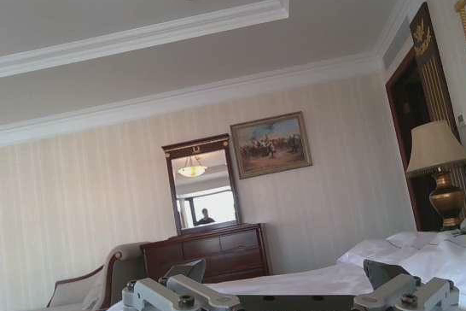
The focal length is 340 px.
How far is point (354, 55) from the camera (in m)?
3.61
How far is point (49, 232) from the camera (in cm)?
365.4
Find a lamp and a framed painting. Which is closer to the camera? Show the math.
Lamp: at (437, 152), depth ≈ 213.3 cm
Framed painting: at (270, 144), depth ≈ 360.5 cm
Comparison: 213.3 < 360.5
Closer to the camera: lamp
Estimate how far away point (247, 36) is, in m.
2.90
